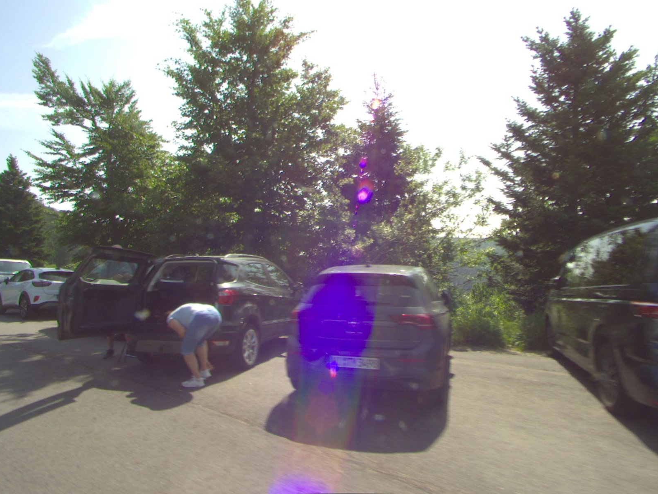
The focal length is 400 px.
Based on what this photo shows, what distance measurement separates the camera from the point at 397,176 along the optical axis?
15816 mm

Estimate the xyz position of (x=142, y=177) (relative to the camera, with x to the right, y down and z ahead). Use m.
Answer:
(-7.63, -2.75, 16.94)

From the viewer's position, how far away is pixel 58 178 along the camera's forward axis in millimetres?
17399

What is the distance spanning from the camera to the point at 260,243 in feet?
40.8

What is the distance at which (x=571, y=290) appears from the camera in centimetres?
585

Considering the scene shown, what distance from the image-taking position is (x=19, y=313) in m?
14.1

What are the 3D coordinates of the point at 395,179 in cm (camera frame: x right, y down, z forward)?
(272, -263, 1642)

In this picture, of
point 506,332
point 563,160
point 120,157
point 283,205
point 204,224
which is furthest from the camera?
point 120,157

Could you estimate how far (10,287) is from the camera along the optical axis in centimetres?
1351

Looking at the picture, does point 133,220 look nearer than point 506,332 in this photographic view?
No

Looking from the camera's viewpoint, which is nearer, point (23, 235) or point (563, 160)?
point (563, 160)

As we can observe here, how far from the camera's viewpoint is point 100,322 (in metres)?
5.11

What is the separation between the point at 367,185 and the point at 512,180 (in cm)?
530

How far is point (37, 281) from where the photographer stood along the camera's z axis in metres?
12.4

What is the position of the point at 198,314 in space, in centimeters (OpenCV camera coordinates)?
(-151, 76, 475)

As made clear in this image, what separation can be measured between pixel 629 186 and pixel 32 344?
12.7 m

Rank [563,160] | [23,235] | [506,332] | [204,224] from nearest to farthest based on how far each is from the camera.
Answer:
[506,332] → [563,160] → [204,224] → [23,235]

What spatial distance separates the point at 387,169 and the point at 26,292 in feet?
41.7

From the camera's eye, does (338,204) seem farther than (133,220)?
No

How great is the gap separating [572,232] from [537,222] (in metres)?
0.82

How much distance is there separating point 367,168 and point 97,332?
12950mm

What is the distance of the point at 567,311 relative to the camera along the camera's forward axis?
575 cm

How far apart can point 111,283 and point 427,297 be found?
3.94 m
